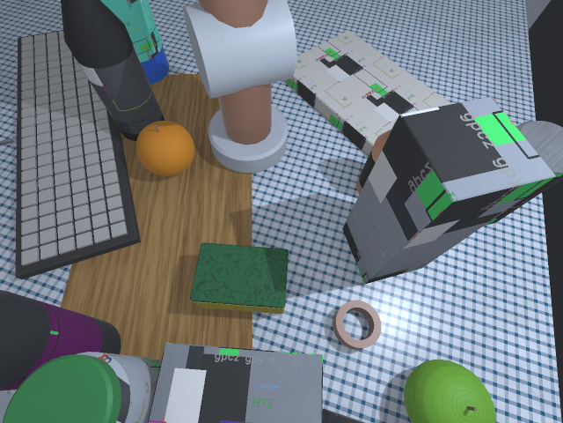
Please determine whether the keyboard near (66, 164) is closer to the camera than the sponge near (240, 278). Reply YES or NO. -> NO.
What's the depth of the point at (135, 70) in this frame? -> Around 362 mm.
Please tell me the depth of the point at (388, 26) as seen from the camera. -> Around 586 mm.
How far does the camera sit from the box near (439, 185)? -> Around 191 mm.
